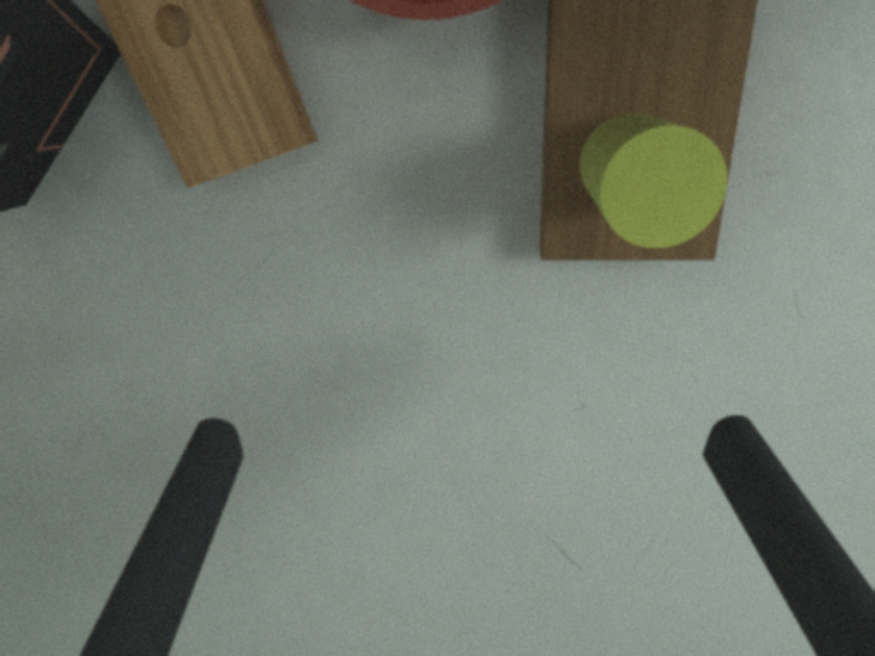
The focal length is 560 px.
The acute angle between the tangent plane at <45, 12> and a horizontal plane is 90°.
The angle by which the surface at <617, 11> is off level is 0°.
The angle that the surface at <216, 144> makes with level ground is 0°.
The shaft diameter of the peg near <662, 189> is 28 mm.
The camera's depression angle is 65°.
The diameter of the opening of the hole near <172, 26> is 12 mm.
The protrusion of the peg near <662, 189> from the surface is 48 mm.
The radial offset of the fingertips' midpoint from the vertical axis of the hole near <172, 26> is 137 mm.
